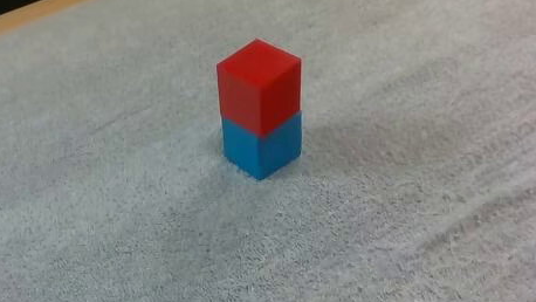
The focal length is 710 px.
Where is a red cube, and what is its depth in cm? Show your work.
Pixel: (260, 77)
Opposite edges: (259, 40), (259, 136)
Size in pixels = 136 - 40 = 96 px
Physical size ≈ 6.3 cm
Depth = focal length · physical size / size in pixels = 710 · 6.3 / 96 = 46.6 cm
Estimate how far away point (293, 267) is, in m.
0.437
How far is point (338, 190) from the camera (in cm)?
48.1
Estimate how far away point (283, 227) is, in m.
0.461
